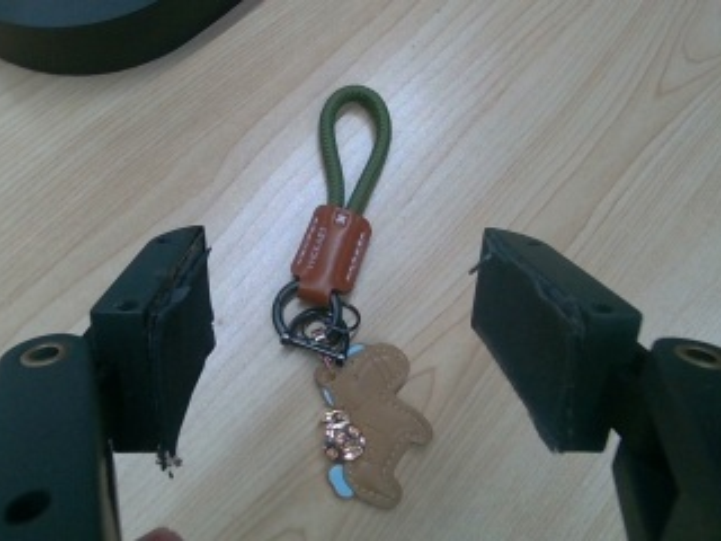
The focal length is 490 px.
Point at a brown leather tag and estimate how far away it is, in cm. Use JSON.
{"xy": [332, 253], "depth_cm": 19.4}
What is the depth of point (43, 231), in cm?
20.6
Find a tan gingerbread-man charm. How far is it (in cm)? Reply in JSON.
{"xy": [375, 422], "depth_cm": 18.2}
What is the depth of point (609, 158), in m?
0.223
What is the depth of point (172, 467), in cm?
17.9
